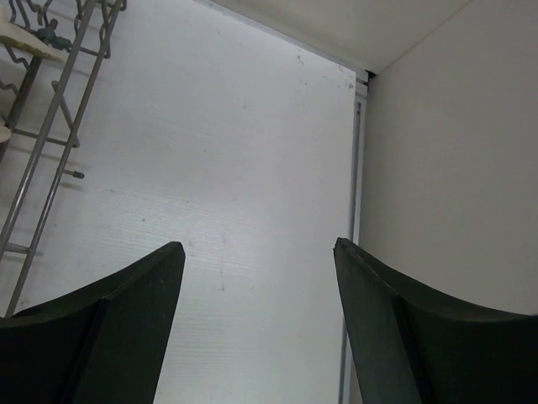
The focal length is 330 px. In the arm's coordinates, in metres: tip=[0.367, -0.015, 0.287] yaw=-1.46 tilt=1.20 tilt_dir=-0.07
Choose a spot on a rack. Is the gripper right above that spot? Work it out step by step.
Rack: pixel (47, 25)
Going straight down, the gripper lands at: (173, 281)
Offset right in the picture ~ -0.152 m
Offset up in the picture ~ 0.249 m
Picture right, in the arm's axes = (cos(yaw), sin(yaw)) = (cos(-1.46), sin(-1.46)) = (0.111, -0.994)
Picture up, in the arm's axes = (-sin(yaw), cos(yaw)) = (0.994, 0.111)
Move = offset right * picture right + offset up * picture up = -0.152 * (0.111, -0.994) + 0.249 * (0.994, 0.111) = (0.231, 0.179) m
New position = tip + move = (0.367, -0.015) + (0.231, 0.179) = (0.598, 0.164) m
Length of the move = sqrt(0.231**2 + 0.179**2) = 0.292 m
Lined up (within 0.02 m)? 0.292 >= 0.02, so no
